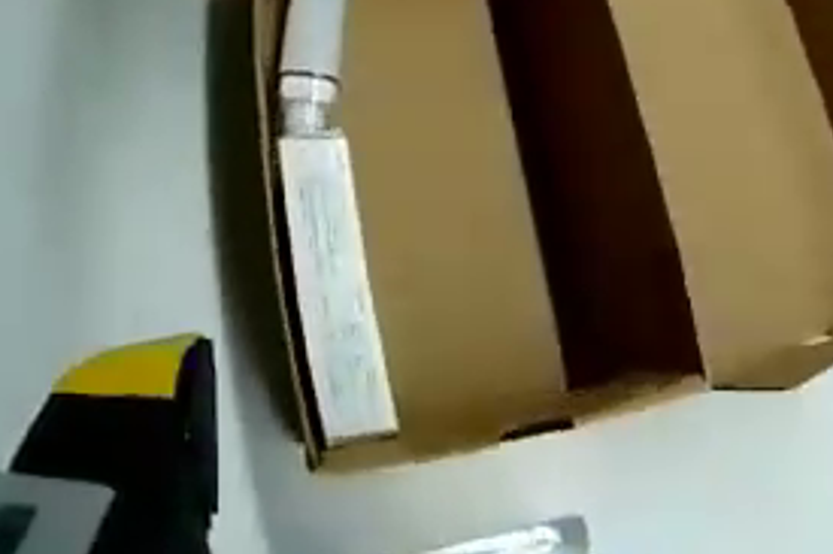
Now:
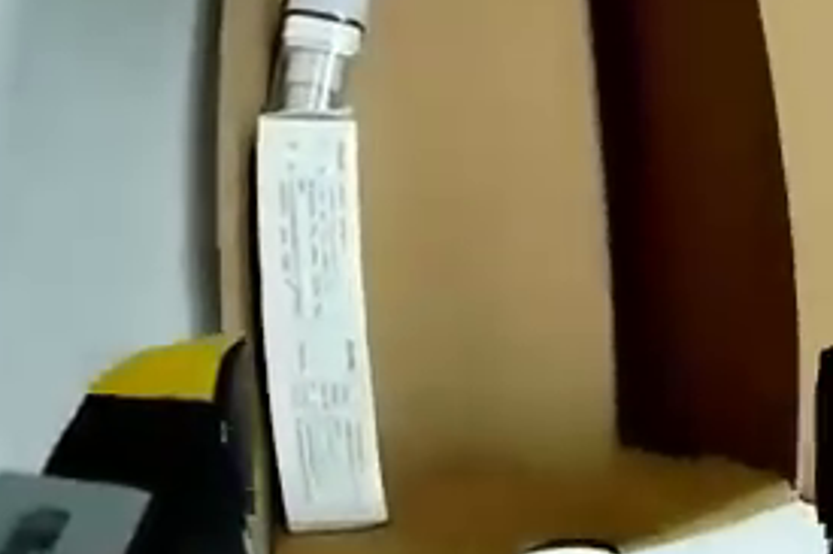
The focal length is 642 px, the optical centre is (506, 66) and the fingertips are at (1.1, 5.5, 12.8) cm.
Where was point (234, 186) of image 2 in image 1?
[268, 182]
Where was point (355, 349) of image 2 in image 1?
[363, 298]
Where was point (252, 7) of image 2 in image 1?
[260, 64]
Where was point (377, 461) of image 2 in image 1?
[386, 383]
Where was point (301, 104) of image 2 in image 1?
[300, 134]
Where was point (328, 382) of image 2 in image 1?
[346, 324]
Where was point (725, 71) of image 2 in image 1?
[603, 84]
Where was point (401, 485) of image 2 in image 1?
[406, 401]
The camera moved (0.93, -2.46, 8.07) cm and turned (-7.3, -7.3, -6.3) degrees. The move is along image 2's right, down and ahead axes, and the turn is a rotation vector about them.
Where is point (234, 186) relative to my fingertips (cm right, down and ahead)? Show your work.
Same point in image 1: (268, 182)
Lens distortion: significant, but it mostly cancels in the depth
With the camera's turn undone = (268, 182) rotated by (7.3, 7.3, 6.3) degrees = (353, 75)
Shift in x = 353 - 234 = 119 px
Pixels from centre = 353 - 506 = -153 px
Depth = (focal length * move right - pixels from centre * move ahead) / shift = (642 * 0.93 - (-153) * 8.07) / 119 = (597.06 - (-1234.71)) / 119 = 1831.77 / 119 = 15.4 cm
Right of the camera ~ -7.1 cm
Down from the camera ~ 3.1 cm
From the fingertips = (right, down, depth) - fingertips = (-7.1, 3.1, 15.4) - (1.1, 5.5, 12.8) = (-8.2, -2.4, 2.6) cm
Would the fingertips close on that exact spot? no
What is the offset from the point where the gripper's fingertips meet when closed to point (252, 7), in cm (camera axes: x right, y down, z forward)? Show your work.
Same point in image 1: (260, 64)
Lens distortion: small
With the camera's turn undone = (260, 64) rotated by (7.3, 7.3, 6.3) degrees = (354, -38)
Shift in x = 354 - 252 = 102 px
Pixels from centre = 354 - 506 = -152 px
Depth = (focal length * move right - pixels from centre * move ahead) / shift = (642 * 0.93 - (-152) * 8.07) / 102 = (597.06 - (-1226.64)) / 102 = 1823.7 / 102 = 17.9 cm
Right of the camera ~ -7.5 cm
Down from the camera ~ -1.7 cm
From the fingertips = (right, down, depth) - fingertips = (-7.5, -1.7, 17.9) - (1.1, 5.5, 12.8) = (-8.6, -7.2, 5.1) cm
Would the fingertips close on that exact spot? no
